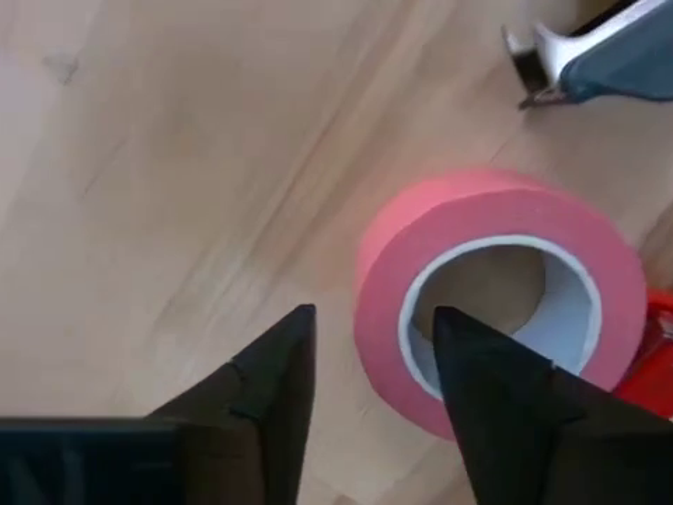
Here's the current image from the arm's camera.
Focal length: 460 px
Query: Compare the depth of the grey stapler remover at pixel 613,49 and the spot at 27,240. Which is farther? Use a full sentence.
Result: Ranking the grey stapler remover at pixel 613,49 and the spot at 27,240 by depth, the farther comes out as the spot at 27,240.
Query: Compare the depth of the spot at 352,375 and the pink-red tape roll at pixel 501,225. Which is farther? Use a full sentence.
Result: Ranking the spot at 352,375 and the pink-red tape roll at pixel 501,225 by depth, the farther comes out as the spot at 352,375.
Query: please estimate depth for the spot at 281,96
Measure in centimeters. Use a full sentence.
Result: The spot at 281,96 is at a depth of 10.3 centimeters.
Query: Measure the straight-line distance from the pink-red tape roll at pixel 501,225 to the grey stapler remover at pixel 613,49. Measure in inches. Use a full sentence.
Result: The straight-line distance between the pink-red tape roll at pixel 501,225 and the grey stapler remover at pixel 613,49 is 1.3 inches.
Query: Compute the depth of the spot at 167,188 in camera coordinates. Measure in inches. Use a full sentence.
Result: Looking through the camera, the spot at 167,188 is about 4.4 inches away.
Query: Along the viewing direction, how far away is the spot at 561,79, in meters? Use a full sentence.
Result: Along the camera's viewing axis, the spot at 561,79 is 0.081 meters out.
